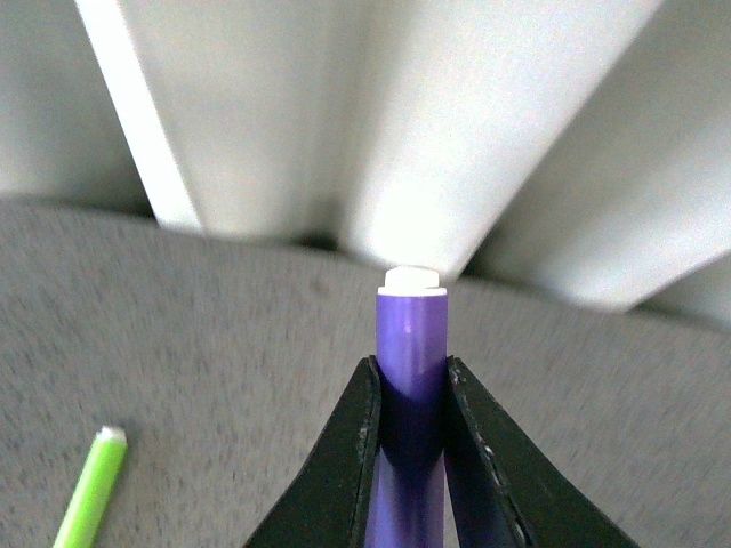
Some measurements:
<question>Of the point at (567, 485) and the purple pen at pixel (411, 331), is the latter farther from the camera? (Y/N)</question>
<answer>Y</answer>
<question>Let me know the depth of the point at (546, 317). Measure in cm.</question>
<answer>36.9 centimetres</answer>
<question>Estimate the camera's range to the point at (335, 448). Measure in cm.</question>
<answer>7.1 centimetres</answer>
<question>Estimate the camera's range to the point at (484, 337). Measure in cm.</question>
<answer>34.8 centimetres</answer>
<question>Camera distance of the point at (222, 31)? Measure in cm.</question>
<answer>17.2 centimetres</answer>
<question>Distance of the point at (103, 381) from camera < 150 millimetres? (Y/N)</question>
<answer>N</answer>
